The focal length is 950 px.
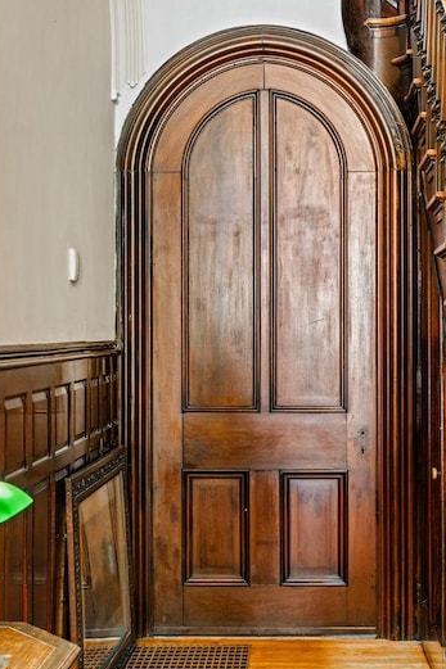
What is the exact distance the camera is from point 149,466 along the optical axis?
4072 millimetres

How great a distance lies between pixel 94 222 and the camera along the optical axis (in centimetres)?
363

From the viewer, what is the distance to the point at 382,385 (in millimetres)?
3978

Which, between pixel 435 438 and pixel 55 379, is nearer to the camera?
pixel 55 379

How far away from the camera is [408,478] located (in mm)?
3981

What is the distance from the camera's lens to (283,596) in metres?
4.05

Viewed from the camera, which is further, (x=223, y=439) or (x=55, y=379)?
(x=223, y=439)

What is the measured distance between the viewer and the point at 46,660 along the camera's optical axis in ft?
5.97

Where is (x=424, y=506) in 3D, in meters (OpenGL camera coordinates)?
(0.84, -0.72, -3.94)

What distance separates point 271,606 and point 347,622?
1.08 feet

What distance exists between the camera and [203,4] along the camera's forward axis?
4051 millimetres

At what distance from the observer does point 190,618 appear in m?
4.07

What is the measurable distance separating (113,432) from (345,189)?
141 cm

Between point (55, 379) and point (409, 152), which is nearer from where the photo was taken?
point (55, 379)

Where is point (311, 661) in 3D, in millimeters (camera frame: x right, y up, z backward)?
(346, -1275, -3710)

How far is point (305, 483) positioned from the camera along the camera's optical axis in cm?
405

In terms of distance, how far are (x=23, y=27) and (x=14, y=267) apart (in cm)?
68

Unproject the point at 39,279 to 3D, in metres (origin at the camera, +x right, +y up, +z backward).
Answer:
(-0.55, 0.17, -2.89)

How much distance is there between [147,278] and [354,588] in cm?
159

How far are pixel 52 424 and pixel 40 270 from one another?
18.7 inches

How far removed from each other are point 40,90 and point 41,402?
0.94 metres
